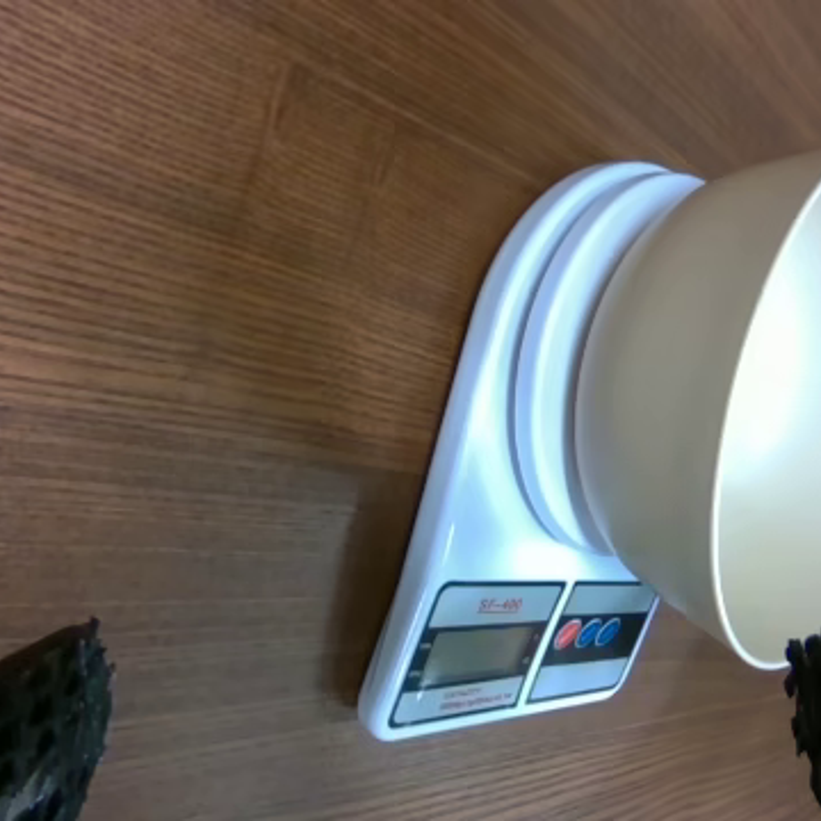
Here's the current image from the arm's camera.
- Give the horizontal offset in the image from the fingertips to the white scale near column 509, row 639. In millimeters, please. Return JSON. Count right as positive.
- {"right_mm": 16}
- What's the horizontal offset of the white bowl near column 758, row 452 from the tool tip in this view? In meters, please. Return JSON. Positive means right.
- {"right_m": 0.121}
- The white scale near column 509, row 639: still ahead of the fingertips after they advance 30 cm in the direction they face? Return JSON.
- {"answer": false}
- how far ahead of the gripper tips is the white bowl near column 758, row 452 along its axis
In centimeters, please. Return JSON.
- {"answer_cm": 19.8}
